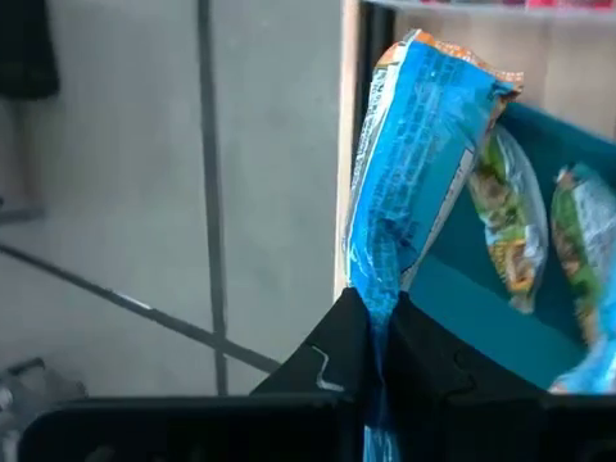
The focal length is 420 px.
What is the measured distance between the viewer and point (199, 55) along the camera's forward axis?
1.524 m

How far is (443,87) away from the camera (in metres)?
0.092

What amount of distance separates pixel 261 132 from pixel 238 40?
315mm

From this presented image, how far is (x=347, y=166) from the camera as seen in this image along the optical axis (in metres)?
0.310

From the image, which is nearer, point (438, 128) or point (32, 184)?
point (438, 128)

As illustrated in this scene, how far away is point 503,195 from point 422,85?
16.1 cm

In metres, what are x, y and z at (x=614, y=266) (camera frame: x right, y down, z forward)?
(0.147, 0.017, 0.188)

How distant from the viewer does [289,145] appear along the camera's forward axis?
4.438 ft

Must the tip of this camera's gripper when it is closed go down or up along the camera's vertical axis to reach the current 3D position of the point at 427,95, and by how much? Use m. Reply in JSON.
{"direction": "up", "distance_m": 0.051}

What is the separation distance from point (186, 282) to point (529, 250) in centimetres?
173.3

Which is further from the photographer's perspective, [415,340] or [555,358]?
[555,358]

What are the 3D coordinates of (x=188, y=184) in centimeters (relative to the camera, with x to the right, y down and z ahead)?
(-47.4, -18.6, 168.9)

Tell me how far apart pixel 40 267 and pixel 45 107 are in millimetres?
993

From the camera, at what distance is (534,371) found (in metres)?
0.210

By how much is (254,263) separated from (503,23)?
136.7 cm

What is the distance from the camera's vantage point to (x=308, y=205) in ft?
4.430

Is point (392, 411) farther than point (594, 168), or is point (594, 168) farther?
point (594, 168)

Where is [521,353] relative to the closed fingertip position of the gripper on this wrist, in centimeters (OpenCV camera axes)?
(9.9, 4.6, 10.9)

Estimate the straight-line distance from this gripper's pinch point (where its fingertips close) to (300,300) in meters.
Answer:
1.354

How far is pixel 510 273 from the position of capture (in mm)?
233

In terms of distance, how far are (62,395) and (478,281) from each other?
3.106 m

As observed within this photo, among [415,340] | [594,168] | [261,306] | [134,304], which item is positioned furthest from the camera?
[134,304]

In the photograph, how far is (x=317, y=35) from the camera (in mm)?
1223

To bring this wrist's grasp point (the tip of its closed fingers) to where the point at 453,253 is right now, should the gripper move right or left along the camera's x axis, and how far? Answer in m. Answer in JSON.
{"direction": "right", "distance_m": 0.074}

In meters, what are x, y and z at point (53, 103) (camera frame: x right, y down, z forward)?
(-1.289, -0.648, 2.187)

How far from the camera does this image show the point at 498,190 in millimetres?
229

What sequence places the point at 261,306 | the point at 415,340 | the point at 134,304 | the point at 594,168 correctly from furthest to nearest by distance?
the point at 134,304, the point at 261,306, the point at 594,168, the point at 415,340
